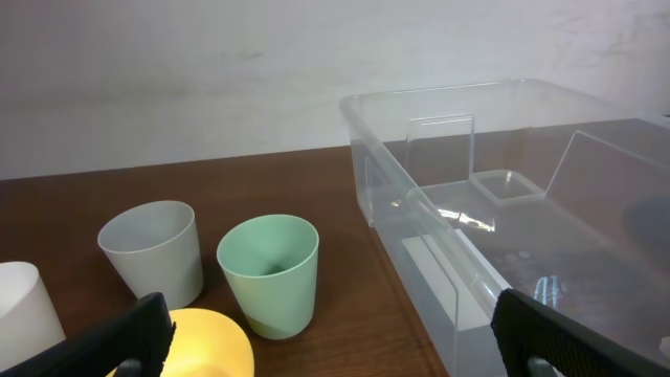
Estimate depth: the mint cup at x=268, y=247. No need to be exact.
12 in
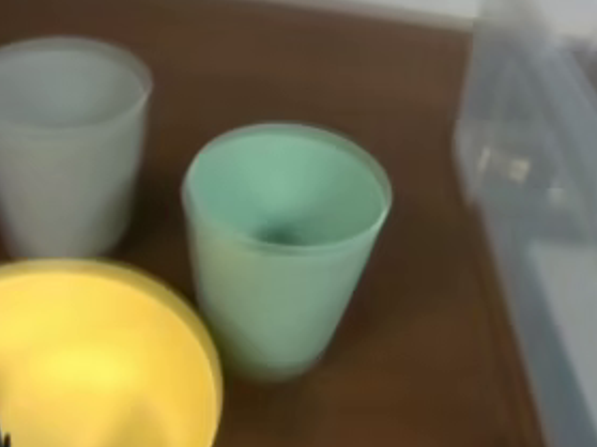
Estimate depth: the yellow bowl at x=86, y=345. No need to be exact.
11 in
